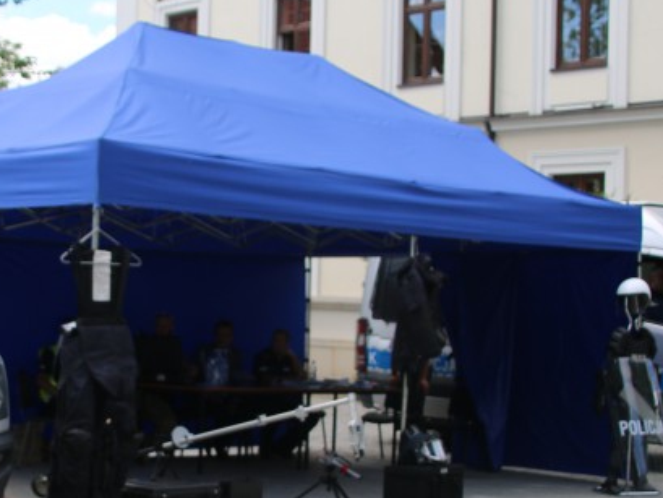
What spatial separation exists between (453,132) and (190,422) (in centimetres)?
390

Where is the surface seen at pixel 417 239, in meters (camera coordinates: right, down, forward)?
(0.82, -0.09, 14.71)

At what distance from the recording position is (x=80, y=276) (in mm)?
9402

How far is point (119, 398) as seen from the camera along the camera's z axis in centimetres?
935

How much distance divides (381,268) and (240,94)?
3.01 metres

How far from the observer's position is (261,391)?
13.0m

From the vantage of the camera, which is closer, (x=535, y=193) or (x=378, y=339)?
(x=535, y=193)

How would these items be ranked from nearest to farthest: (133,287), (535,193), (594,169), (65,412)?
(65,412) → (535,193) → (133,287) → (594,169)

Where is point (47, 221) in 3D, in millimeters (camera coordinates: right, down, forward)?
(-2599, -257, 13514)

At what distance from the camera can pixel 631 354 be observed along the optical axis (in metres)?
13.0

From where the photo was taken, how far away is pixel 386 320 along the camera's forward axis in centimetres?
1219

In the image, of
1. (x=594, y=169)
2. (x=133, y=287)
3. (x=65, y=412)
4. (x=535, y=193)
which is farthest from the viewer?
(x=594, y=169)

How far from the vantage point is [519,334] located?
1487 centimetres

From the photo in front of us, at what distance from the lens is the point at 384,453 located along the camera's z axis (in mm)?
16353

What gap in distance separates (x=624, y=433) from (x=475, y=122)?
51.4 feet

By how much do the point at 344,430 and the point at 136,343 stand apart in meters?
4.83

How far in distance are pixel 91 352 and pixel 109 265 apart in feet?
1.87

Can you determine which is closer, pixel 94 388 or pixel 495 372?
pixel 94 388

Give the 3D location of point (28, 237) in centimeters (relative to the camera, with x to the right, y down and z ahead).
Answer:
(-298, -12, 1449)

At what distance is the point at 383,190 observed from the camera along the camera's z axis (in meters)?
11.3

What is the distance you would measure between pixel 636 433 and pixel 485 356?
1.98 meters

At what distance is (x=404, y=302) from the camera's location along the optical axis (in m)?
11.9
